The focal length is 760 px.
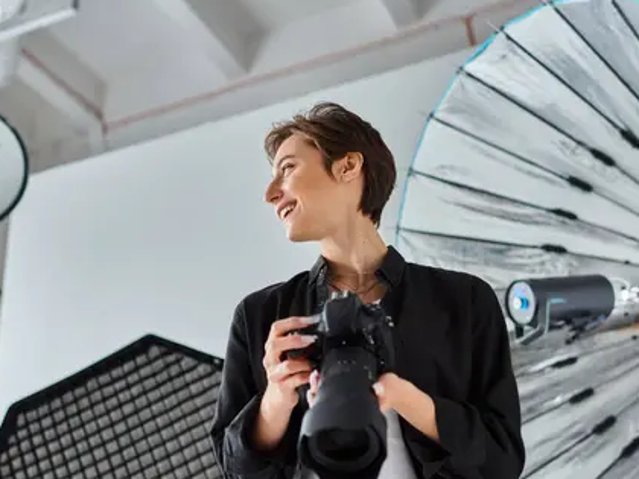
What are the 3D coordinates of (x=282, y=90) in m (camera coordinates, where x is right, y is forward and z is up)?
(-0.14, 2.75, 0.54)

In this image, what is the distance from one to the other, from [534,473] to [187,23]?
6.40ft

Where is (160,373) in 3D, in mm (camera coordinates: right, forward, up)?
(-342, 1608, -288)

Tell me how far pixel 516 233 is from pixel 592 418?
35 centimetres

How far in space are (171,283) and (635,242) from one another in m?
1.42

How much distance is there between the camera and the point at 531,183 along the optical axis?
4.67 feet

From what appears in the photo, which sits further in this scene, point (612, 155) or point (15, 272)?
point (15, 272)

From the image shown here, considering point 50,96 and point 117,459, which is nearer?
point 117,459

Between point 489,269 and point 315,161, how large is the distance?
795mm

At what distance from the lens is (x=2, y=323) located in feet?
8.25

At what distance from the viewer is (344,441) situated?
1.69ft

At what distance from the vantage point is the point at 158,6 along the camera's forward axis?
8.77 ft

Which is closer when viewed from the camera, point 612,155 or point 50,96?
point 612,155

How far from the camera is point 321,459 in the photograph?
20.1 inches

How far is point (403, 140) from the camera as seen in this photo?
2165 millimetres

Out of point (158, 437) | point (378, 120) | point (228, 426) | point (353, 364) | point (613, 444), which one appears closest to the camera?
point (353, 364)

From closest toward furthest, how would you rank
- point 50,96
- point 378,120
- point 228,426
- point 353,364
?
point 353,364, point 228,426, point 378,120, point 50,96

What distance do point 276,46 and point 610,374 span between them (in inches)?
76.2

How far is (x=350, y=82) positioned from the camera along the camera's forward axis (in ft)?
7.75

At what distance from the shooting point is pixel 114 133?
119 inches

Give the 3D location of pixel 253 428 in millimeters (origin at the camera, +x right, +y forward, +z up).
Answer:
(-57, 642, -161)

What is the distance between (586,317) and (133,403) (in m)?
0.93

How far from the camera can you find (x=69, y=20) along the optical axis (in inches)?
110
